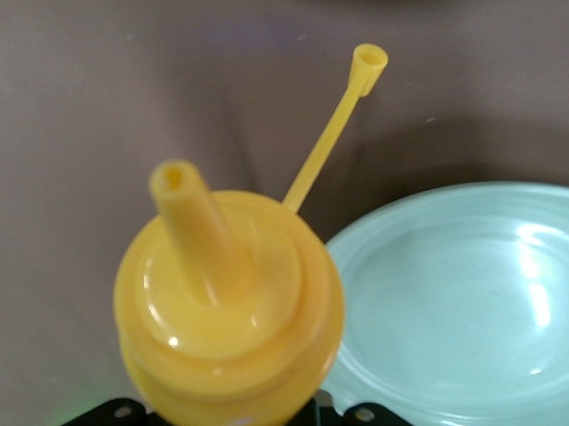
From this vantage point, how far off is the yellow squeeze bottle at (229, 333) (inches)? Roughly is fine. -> 3 inches from the camera.
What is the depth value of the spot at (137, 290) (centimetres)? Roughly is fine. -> Close to 8 centimetres.
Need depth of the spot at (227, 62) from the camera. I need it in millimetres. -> Looks like 183 millimetres.
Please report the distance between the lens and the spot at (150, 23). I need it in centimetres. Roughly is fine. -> Estimated at 18 centimetres.
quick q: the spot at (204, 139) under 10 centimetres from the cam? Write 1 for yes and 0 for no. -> 0
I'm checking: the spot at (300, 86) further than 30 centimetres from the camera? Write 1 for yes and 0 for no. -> 0
